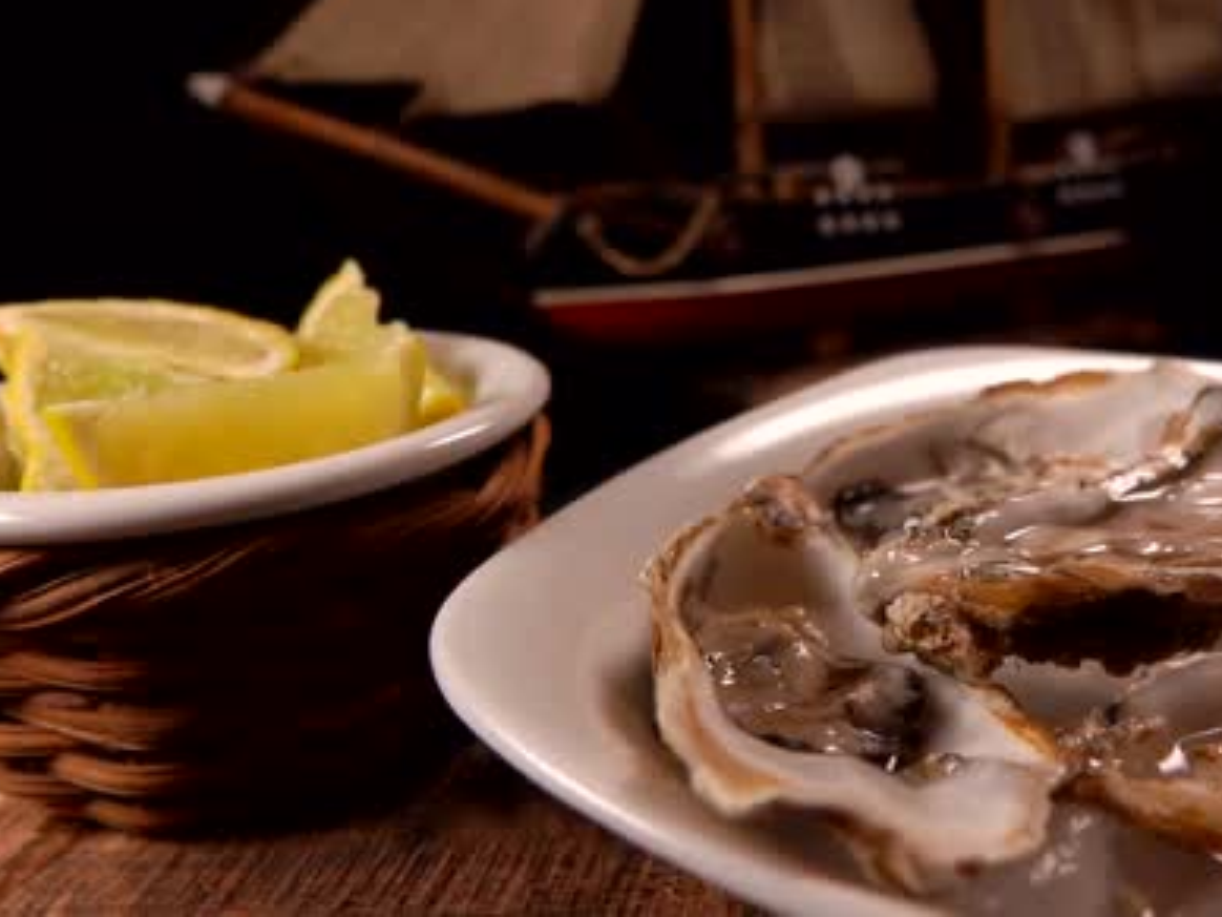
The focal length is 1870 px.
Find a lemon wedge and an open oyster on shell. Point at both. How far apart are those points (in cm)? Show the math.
Lemon wedge: at (240, 420), depth ≈ 30.2 cm
Open oyster on shell: at (1119, 512), depth ≈ 27.0 cm
Difference across the image ≈ 13.8 cm
Depth difference = 30.2 - 27.0 = 3.2 cm
Total distance = sqrt(difference across the image^2 + depth difference^2) = sqrt(13.8^2 + 3.2^2) = 14.2 cm
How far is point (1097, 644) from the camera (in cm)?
24.3
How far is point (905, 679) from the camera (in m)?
0.234
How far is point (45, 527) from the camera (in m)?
0.274
